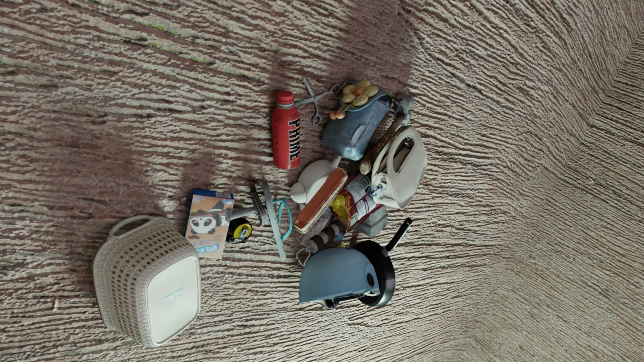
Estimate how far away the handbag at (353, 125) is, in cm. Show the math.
Opposite edges: (381, 89), (342, 157)
Physical size ≈ 19.0 cm
Apparent size = sqrt((381 - 342)^2 + (157 - 89)^2) = 78 px
Focal length ≈ 460 px
Depth = focal length * physical size / apparent size = 460 * 19.0 / 78 = 112.1 cm
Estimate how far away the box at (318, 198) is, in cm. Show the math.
Opposite edges: (345, 170), (296, 230)
Physical size ≈ 18.3 cm
Apparent size = sqrt((345 - 296)^2 + (230 - 170)^2) = 77 px
Depth = focal length * physical size / apparent size = 460 * 18.3 / 77 = 109.3 cm
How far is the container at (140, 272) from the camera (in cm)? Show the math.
Opposite edges: (146, 215), (146, 346)
Physical size ≈ 26.1 cm
Apparent size = 346 - 215 = 131 px
Depth = focal length * physical size / apparent size = 460 * 26.1 / 131 = 91.6 cm
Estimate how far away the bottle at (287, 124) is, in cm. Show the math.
Opposite edges: (285, 90), (285, 169)
Physical size ≈ 17.6 cm
Apparent size = 169 - 90 = 79 px
Depth = focal length * physical size / apparent size = 460 * 17.6 / 79 = 102.5 cm
